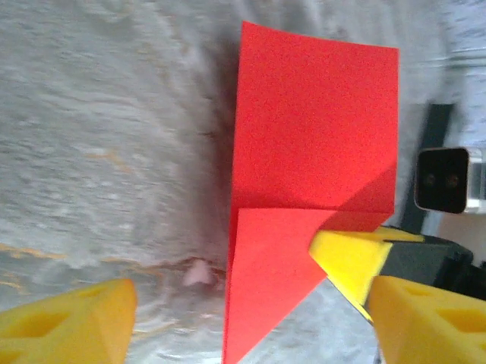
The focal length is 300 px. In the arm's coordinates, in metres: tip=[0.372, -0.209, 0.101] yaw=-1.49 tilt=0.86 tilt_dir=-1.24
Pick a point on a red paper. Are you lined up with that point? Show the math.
Red paper: at (314, 158)
Spot straight below the gripper: (121, 223)
Offset right in the image ~ 0.087 m
Offset up in the image ~ 0.027 m
Image right, in the arm's axes = (cos(yaw), sin(yaw)) = (cos(-1.49), sin(-1.49)) = (0.081, -0.997)
Image up, in the arm's axes = (-sin(yaw), cos(yaw)) = (0.997, 0.081)
Move = offset right * image right + offset up * image up = 0.087 * (0.081, -0.997) + 0.027 * (0.997, 0.081) = (0.034, -0.085) m
Target = tip + move = (0.372, -0.209) + (0.034, -0.085) = (0.406, -0.294) m
Length of the move = sqrt(0.034**2 + (-0.085)**2) = 0.092 m
Lined up (within 0.02 m)? 0.092 >= 0.02, so no
